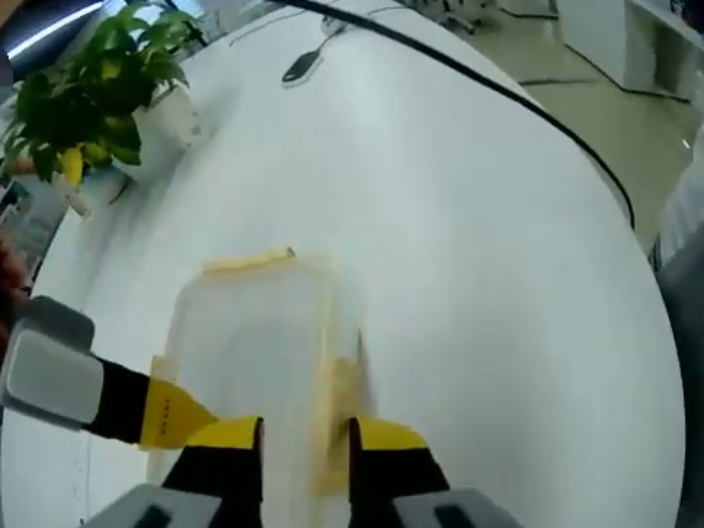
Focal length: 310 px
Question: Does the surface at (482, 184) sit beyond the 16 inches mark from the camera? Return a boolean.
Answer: false

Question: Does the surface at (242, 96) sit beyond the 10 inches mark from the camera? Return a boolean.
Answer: true

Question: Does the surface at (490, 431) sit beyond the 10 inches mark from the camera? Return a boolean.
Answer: false

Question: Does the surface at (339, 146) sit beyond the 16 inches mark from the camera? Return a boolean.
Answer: false

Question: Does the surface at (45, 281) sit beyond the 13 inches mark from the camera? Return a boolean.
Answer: true

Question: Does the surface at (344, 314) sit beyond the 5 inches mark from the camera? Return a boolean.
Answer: true

